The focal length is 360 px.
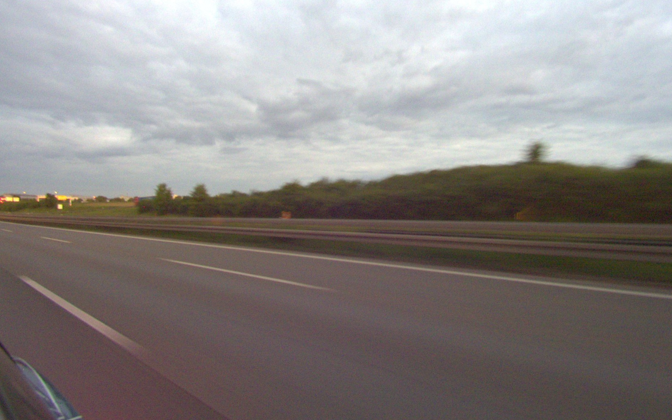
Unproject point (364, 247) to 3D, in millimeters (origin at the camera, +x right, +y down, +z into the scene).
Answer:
(1043, 1354, 13525)

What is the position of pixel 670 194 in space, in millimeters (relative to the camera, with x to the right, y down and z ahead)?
(26637, -1184, 29117)

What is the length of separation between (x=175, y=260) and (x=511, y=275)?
9.65 m

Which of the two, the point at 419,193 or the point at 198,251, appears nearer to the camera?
the point at 198,251

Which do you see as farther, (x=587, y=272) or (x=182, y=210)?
(x=182, y=210)

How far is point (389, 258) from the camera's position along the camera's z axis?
36.7 ft

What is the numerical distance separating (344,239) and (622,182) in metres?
31.2

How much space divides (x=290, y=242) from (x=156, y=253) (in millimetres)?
5219

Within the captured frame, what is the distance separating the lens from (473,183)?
40222 mm

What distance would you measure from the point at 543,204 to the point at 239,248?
35.3 m

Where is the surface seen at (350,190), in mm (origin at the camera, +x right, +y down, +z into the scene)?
(2187, -2908, 54904)

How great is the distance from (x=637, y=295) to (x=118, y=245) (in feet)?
61.3

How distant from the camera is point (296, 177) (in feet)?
193

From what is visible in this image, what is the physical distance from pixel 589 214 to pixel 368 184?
29.6 metres

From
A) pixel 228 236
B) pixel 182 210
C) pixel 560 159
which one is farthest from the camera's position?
pixel 182 210

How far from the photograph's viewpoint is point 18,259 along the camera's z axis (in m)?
12.1

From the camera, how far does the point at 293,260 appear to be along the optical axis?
37.2 ft

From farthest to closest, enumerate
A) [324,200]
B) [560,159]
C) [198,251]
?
[324,200] → [560,159] → [198,251]

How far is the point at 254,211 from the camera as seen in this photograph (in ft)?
206

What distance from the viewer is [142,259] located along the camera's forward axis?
11744mm

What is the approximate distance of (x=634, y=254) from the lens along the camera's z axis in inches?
296

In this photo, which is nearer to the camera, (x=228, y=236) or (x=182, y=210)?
(x=228, y=236)

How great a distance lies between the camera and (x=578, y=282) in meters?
7.77
